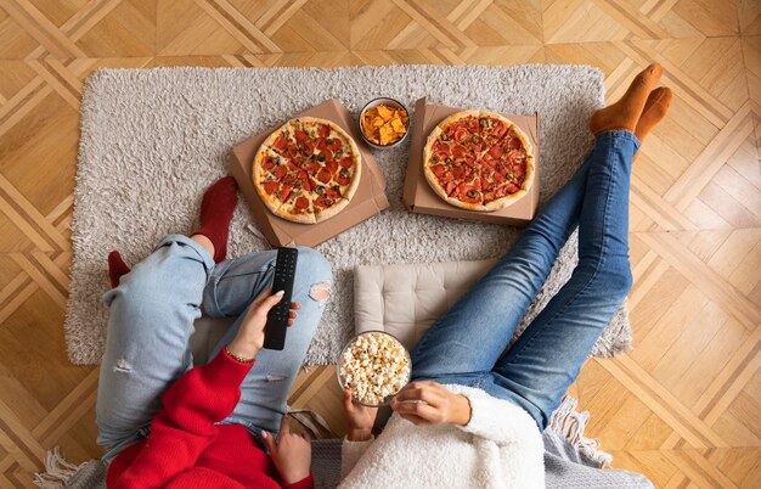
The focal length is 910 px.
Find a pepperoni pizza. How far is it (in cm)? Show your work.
Position in the image: (478, 161)
Opposite edges: (424, 147), (533, 174)
Apparent size = sqrt((533 - 424)^2 + (174 - 147)^2) = 112 px
True size ≈ 27.8 cm
Distance from the camera = focal length * true size / apparent size = 910 * 27.8 / 112 = 225.9 cm
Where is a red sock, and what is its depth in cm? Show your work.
Position in the image: (218, 214)
Opposite edges: (214, 260), (224, 176)
Apparent size = sqrt((224 - 214)^2 + (260 - 176)^2) = 85 px
True size ≈ 21.2 cm
Distance from the camera = focal length * true size / apparent size = 910 * 21.2 / 85 = 227.0 cm
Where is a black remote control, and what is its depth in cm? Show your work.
Position in the image: (285, 303)
Opposite edges: (272, 349), (288, 248)
Apparent size = sqrt((288 - 272)^2 + (349 - 248)^2) = 102 px
True size ≈ 22.2 cm
Distance from the camera = focal length * true size / apparent size = 910 * 22.2 / 102 = 198.1 cm
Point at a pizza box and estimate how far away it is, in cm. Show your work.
Position in the image: (330, 226)
Opposite edges: (244, 196), (382, 176)
Apparent size = sqrt((382 - 244)^2 + (196 - 176)^2) = 139 px
True size ≈ 34.7 cm
Distance from the camera = focal length * true size / apparent size = 910 * 34.7 / 139 = 227.2 cm
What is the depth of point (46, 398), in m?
2.281
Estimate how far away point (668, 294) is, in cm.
235.2
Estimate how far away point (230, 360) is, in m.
1.918
